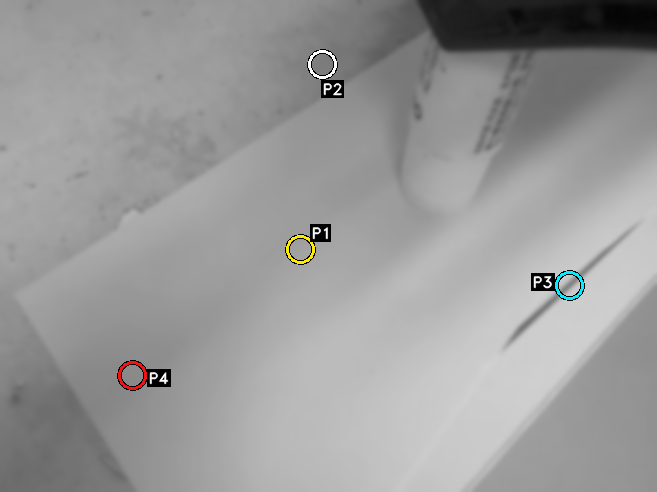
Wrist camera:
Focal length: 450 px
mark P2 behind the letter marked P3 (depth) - 41 millimetres.
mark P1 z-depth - 131 millimetres.
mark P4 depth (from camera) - 112 millimetres.
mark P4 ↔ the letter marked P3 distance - 120 millimetres.
